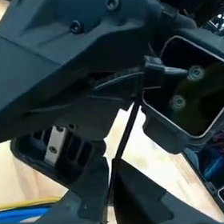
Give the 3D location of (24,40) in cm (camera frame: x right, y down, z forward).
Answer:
(-3.2, -2.6, 9.2)

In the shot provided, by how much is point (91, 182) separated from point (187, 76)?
78mm

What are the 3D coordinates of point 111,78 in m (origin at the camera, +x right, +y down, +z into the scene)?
(-0.001, -0.014, 0.115)

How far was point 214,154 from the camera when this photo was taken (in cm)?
74.0

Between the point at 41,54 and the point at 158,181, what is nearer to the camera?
the point at 41,54

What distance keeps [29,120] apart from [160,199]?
54 mm

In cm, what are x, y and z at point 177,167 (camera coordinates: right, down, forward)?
(9.7, 8.4, 39.8)

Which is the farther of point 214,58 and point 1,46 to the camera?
point 214,58

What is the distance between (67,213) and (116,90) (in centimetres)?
7.2

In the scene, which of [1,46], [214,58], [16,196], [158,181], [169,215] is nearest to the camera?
[169,215]

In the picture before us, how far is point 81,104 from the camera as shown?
120mm

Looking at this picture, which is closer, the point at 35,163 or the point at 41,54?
the point at 41,54

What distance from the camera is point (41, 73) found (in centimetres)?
8.6

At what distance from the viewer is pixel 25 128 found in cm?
9.5

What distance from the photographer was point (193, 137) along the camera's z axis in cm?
13.4

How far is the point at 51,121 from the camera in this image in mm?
110

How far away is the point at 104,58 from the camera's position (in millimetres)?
101

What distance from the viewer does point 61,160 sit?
166mm

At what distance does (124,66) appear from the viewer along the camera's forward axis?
0.364 ft

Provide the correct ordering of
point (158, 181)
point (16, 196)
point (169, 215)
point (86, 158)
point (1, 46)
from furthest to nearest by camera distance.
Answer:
point (158, 181) → point (16, 196) → point (86, 158) → point (1, 46) → point (169, 215)

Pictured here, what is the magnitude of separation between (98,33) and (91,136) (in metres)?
0.07
